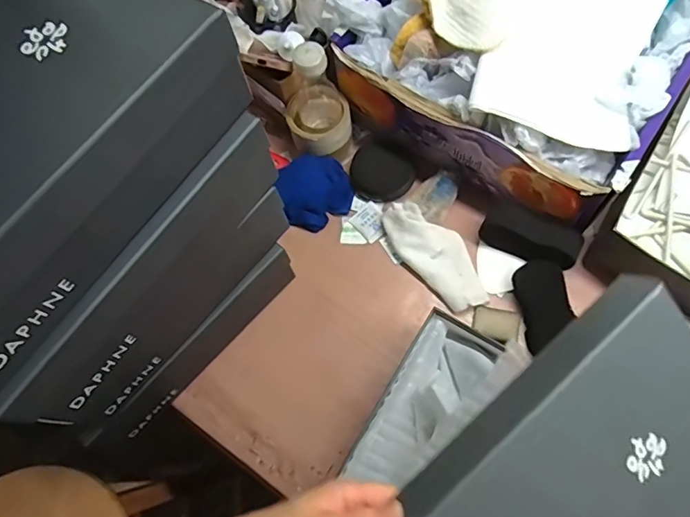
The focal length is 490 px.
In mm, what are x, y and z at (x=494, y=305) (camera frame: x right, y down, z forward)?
(197, 63, 639)

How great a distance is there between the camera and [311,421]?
2.014ft

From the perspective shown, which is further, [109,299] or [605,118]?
[605,118]

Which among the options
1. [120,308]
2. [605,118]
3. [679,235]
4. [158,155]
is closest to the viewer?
[158,155]

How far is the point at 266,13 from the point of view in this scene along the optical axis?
724 mm

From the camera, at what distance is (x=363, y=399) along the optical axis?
61.4cm

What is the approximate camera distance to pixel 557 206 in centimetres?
59.8

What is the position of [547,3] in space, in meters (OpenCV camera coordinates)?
(0.247, -0.310, 0.586)

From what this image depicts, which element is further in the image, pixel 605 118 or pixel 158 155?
pixel 605 118

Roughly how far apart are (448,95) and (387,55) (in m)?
0.098

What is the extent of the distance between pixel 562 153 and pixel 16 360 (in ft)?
1.856

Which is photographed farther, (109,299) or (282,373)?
(282,373)

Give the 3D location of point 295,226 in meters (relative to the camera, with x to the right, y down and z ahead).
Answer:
(-0.068, -0.044, 0.693)

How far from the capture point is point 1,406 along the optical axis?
1.162 feet

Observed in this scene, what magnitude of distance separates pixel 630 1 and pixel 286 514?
26.59 inches

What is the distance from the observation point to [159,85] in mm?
339

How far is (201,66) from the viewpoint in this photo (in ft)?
1.184

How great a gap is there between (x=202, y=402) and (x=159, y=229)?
0.307 metres

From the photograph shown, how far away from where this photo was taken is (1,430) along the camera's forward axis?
1316 mm

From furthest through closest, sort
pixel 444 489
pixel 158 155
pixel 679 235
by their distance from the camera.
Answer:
pixel 679 235 > pixel 158 155 > pixel 444 489

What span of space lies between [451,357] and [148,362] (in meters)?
0.330

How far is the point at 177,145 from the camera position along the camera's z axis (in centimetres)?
38.4

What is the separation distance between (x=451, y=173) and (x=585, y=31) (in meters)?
0.236
